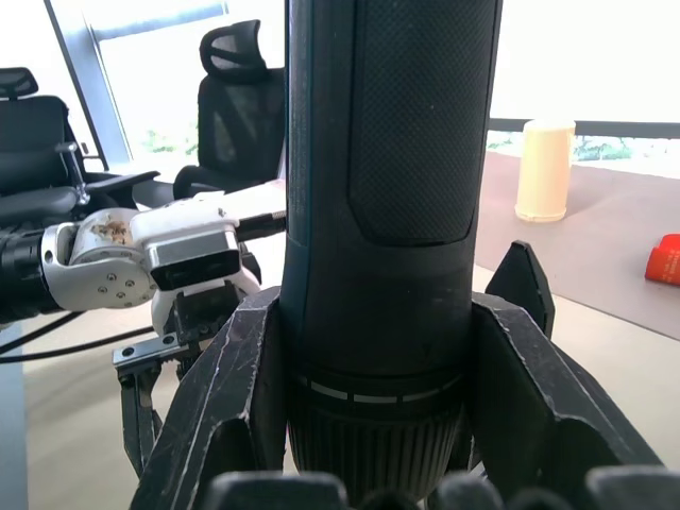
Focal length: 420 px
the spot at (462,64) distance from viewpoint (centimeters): 6.1
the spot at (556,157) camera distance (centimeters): 49.2
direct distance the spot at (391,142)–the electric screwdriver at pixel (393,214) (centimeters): 1.1
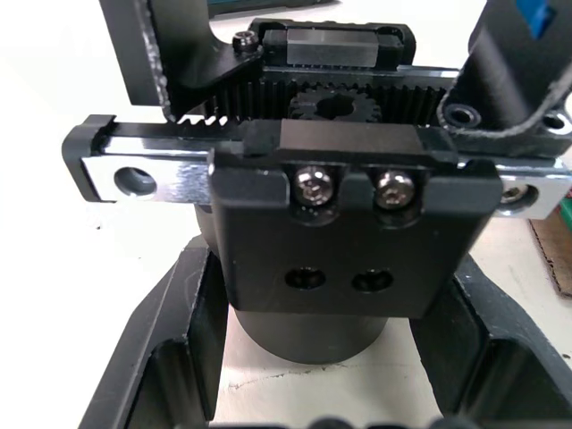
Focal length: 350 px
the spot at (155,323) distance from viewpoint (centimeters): 6.0
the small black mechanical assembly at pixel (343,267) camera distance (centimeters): 5.3
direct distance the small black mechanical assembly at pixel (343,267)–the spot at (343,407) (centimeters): 5.1
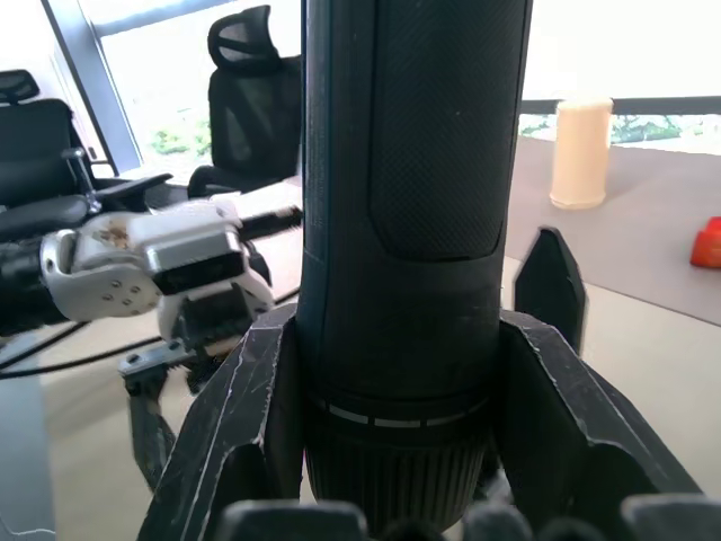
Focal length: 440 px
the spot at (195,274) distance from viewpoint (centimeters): 20.3
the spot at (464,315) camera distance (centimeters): 7.0
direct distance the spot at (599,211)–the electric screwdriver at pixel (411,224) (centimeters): 50.9
